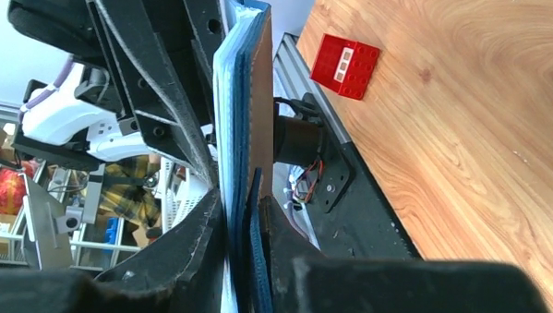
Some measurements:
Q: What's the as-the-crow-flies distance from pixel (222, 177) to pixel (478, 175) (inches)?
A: About 10.5in
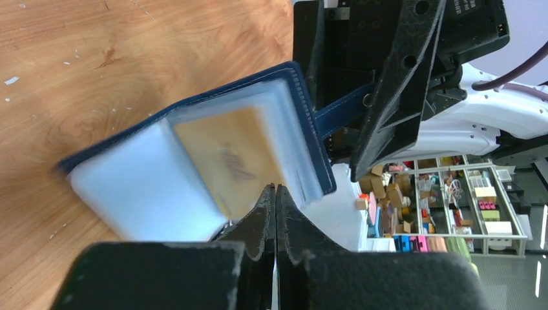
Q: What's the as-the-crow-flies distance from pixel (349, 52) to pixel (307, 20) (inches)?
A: About 1.5in
